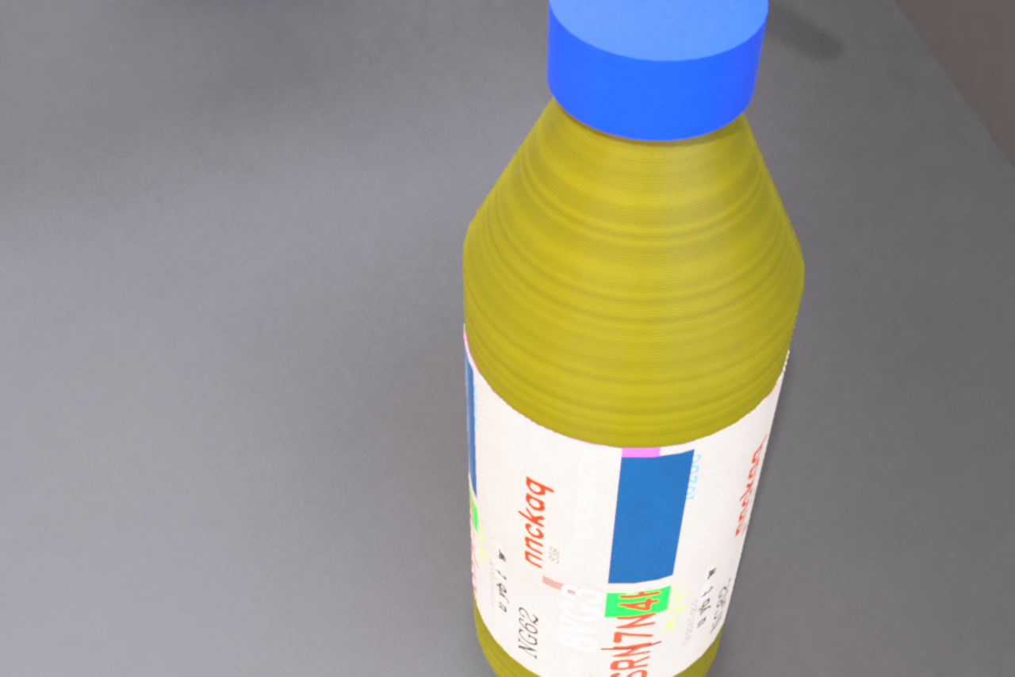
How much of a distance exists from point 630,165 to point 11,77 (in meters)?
0.318

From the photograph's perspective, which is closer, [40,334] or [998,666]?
[998,666]

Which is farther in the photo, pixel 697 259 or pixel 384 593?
pixel 384 593

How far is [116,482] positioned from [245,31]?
7.72 inches

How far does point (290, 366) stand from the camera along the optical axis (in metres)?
0.345

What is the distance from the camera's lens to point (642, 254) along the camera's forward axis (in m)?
0.186

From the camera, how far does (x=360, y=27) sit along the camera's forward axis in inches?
17.88

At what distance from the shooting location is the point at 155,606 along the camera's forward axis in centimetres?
29.5

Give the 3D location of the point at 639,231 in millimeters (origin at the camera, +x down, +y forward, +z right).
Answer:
(-15, 185, 19)

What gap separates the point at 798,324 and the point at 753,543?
0.246ft

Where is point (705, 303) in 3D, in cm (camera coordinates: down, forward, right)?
(-0.5, 19.1, 2.9)

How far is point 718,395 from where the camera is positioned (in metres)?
0.200

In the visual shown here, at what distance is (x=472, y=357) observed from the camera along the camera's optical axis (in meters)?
0.218

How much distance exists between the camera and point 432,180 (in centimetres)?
39.7

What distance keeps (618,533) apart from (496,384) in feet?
0.116

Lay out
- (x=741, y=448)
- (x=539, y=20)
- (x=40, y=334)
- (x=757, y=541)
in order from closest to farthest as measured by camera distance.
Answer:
(x=741, y=448) < (x=757, y=541) < (x=40, y=334) < (x=539, y=20)

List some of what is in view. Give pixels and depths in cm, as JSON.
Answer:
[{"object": "bottle", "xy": [625, 345], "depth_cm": 19.2}]

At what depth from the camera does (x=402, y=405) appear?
0.336 metres
